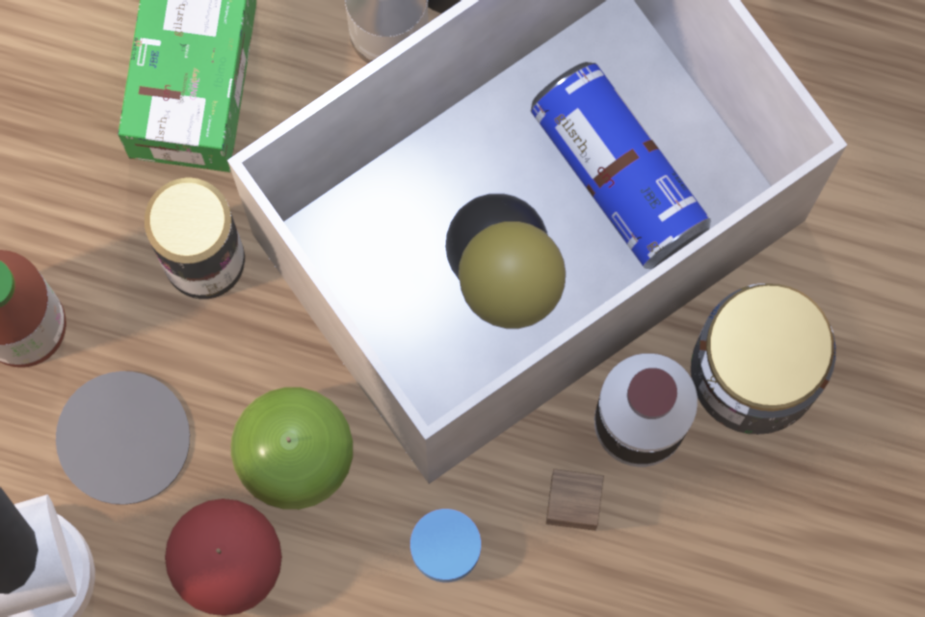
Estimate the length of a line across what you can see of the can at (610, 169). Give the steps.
Real span ~ 5.2 cm
Edge pixels: (586, 187), (652, 139)
Span in pixels = sqrt((652 - 586)**2 + (187 - 139)**2) = 82 px
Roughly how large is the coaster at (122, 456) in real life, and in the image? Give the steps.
Real span ~ 8.6 cm
Edge pixels: (122, 371), (122, 504)
Span in pixels = 504 - 371 = 133 px
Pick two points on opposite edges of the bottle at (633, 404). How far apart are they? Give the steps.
Real span ~ 5.9 cm
Edge pixels: (602, 389), (687, 431)
Span in pixels = sqrt((687 - 602)**2 + (431 - 389)**2) = 95 px
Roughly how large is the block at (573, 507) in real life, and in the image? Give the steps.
Real span ~ 3.5 cm
Edge pixels: (571, 527), (578, 473)
Span in pixels = sqrt((578 - 571)**2 + (527 - 473)**2) = 54 px
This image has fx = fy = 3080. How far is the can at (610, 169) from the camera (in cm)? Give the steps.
Distance = focal length * real span / span in pixels = 3080 * 5.2 / 82 = 195.3 cm
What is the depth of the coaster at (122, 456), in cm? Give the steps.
Distance = focal length * real span / span in pixels = 3080 * 8.6 / 133 = 199.2 cm
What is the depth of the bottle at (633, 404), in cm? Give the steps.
Distance = focal length * real span / span in pixels = 3080 * 5.9 / 95 = 191.3 cm
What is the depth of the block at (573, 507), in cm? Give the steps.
Distance = focal length * real span / span in pixels = 3080 * 3.5 / 54 = 199.6 cm
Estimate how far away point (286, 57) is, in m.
2.030
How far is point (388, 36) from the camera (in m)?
1.945
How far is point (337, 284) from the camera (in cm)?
200.1
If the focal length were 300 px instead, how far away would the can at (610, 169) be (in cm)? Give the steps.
Distance = focal length * real span / span in pixels = 300 * 5.2 / 82 = 19.0 cm
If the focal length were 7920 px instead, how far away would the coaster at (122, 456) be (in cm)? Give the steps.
Distance = focal length * real span / span in pixels = 7920 * 8.6 / 133 = 512.1 cm
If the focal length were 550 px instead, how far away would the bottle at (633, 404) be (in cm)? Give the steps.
Distance = focal length * real span / span in pixels = 550 * 5.9 / 95 = 34.2 cm
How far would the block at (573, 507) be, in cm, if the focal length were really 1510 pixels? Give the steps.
Distance = focal length * real span / span in pixels = 1510 * 3.5 / 54 = 97.9 cm
